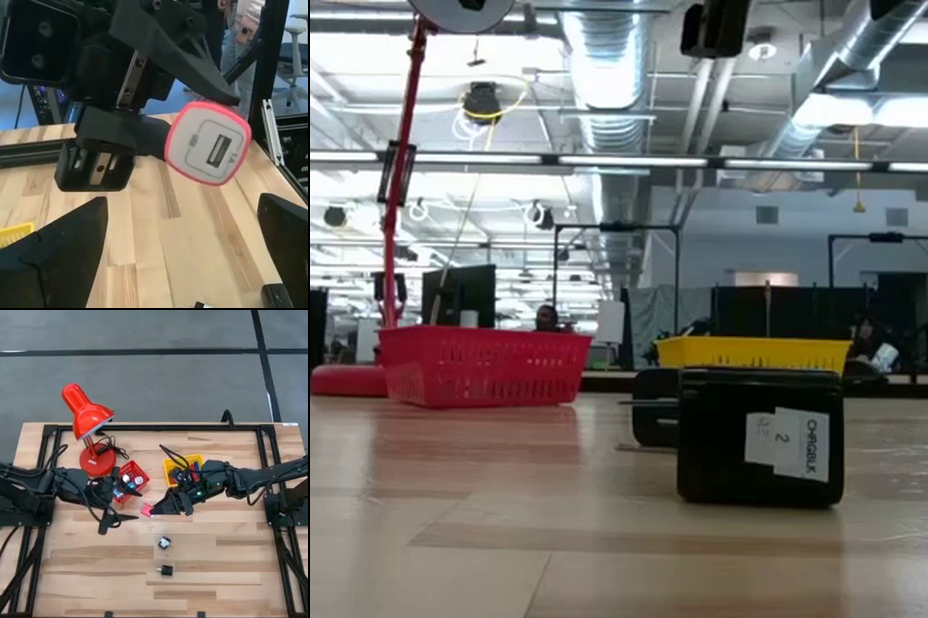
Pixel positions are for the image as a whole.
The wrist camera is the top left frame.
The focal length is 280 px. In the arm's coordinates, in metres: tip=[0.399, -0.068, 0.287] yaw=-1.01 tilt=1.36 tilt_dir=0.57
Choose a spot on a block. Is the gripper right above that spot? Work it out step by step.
Block: at (208, 144)
Going straight down, the gripper lands at: (186, 205)
Gap right in the picture: about 0.008 m
Gap up in the picture: about 0.005 m
Picture right, in the arm's axes = (cos(yaw), sin(yaw)) = (cos(-1.01), sin(-1.01)) = (0.532, -0.847)
Picture up, in the arm's axes = (-sin(yaw), cos(yaw)) = (0.847, 0.532)
Move = gap right * picture right + gap up * picture up = 0.008 * (0.532, -0.847) + 0.005 * (0.847, 0.532) = (0.008, -0.004) m
Goal = tip + move = (0.399, -0.068) + (0.008, -0.004) = (0.407, -0.072) m
Distance to move = sqrt(0.008^2 + (-0.004)^2) = 0.009 m
Lined up (within 0.02 m)? 0.009 < 0.02, so yes
